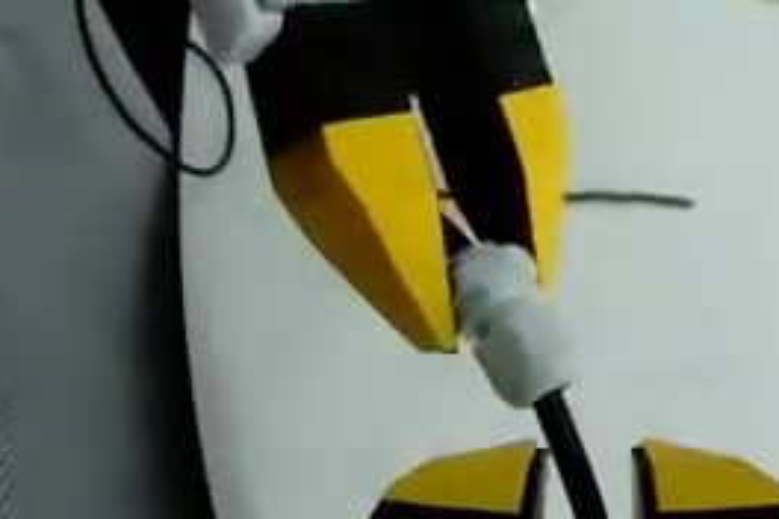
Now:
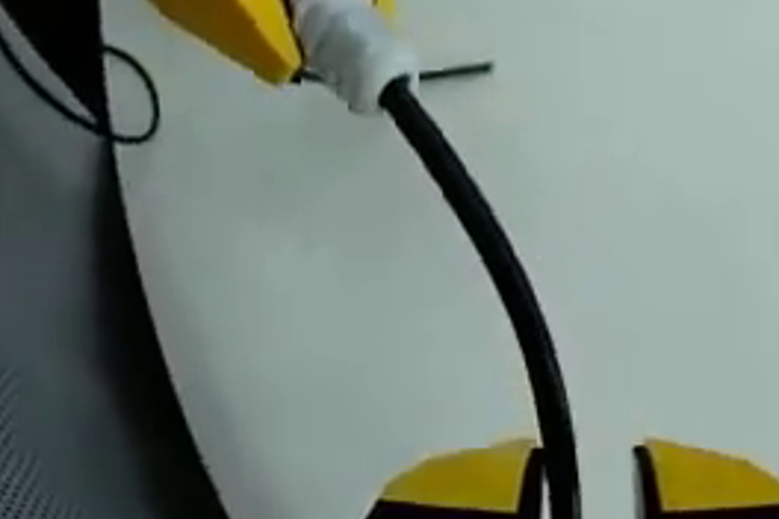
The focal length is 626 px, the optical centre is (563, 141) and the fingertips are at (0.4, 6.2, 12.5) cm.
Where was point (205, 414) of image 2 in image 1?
[221, 463]
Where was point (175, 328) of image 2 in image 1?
[208, 374]
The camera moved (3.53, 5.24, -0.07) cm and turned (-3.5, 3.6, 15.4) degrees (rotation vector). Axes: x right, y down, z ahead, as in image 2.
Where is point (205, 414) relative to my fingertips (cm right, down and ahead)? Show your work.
Same point in image 1: (221, 463)
Lens distortion: too large to triangulate
Estimated depth ≈ 21.6 cm
Right of the camera ≈ -15.3 cm
Down from the camera ≈ 11.6 cm
From the fingertips = (right, down, depth) - fingertips = (-15.3, 11.6, 21.6) - (0.4, 6.2, 12.5) = (-15.7, 5.4, 9.1) cm
If I closed now, would that point be between the fingertips? no
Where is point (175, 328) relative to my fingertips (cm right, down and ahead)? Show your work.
Same point in image 1: (208, 374)
Lens distortion: too large to triangulate
Estimated depth ≈ 24.0 cm
Right of the camera ≈ -18.0 cm
Down from the camera ≈ 8.7 cm
From the fingertips = (right, down, depth) - fingertips = (-18.0, 8.7, 24.0) - (0.4, 6.2, 12.5) = (-18.4, 2.5, 11.5) cm
If I closed now, would that point be between the fingertips? no
